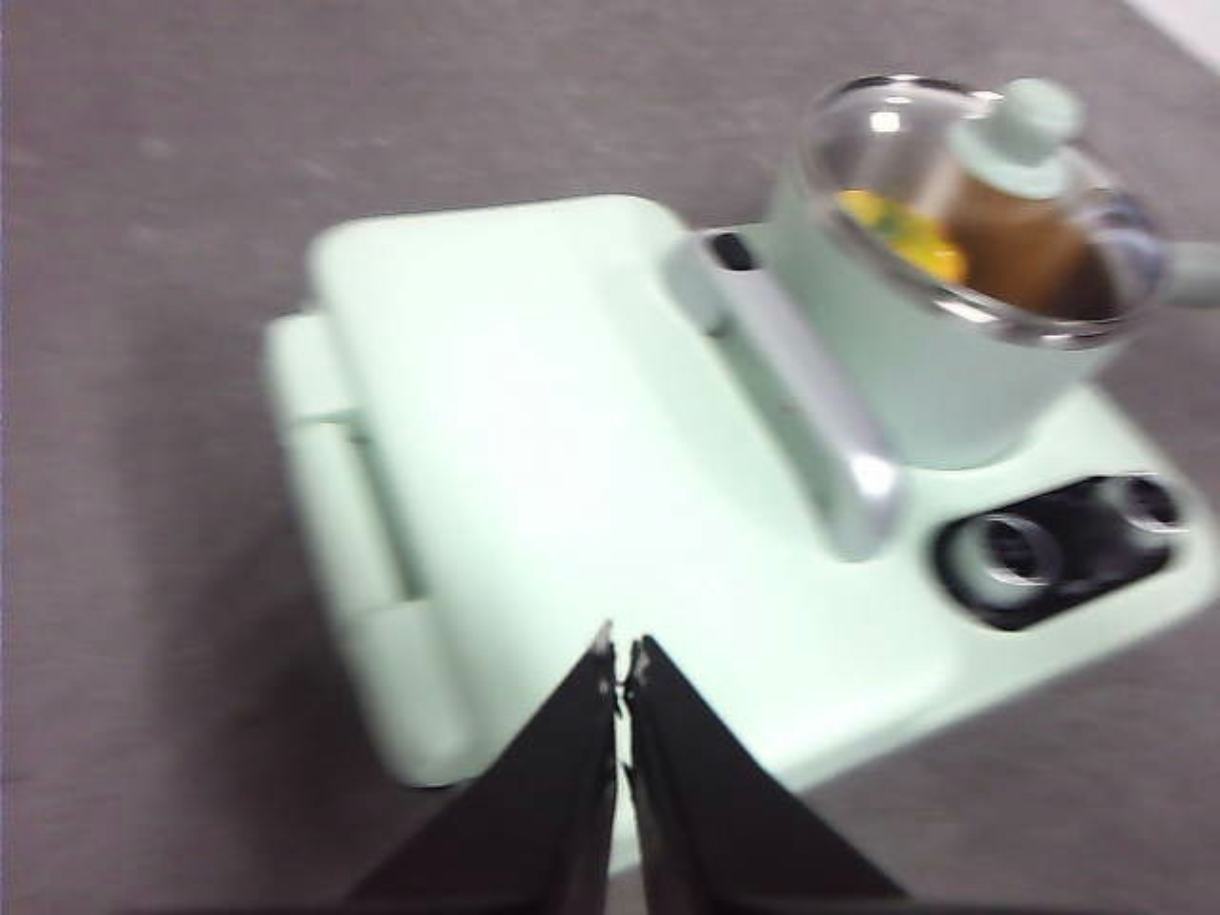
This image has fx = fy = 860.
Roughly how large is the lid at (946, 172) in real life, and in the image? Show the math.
True size ~ 15.5 cm
Edge pixels: (818, 108), (1159, 278)
Apparent size = sqrt((1159 - 818)**2 + (278 - 108)**2) = 381 px
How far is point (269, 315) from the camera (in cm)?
42.9
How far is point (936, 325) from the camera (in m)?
0.323
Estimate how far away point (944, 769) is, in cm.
36.3
